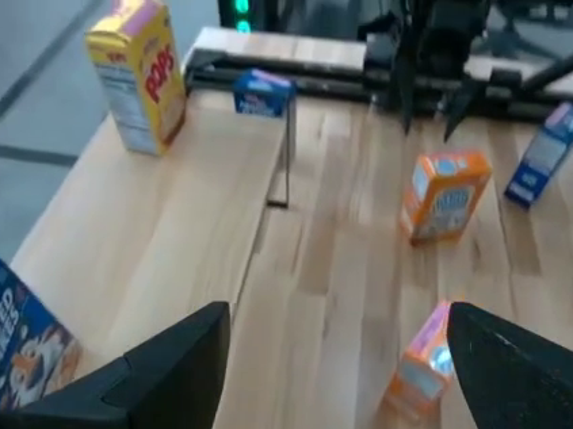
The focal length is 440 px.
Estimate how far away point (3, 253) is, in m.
1.549
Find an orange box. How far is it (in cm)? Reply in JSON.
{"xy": [420, 380], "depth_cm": 37.2}
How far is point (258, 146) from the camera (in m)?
0.457
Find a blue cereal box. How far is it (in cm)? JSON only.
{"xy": [560, 134], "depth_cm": 52.3}
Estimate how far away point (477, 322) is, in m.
0.093
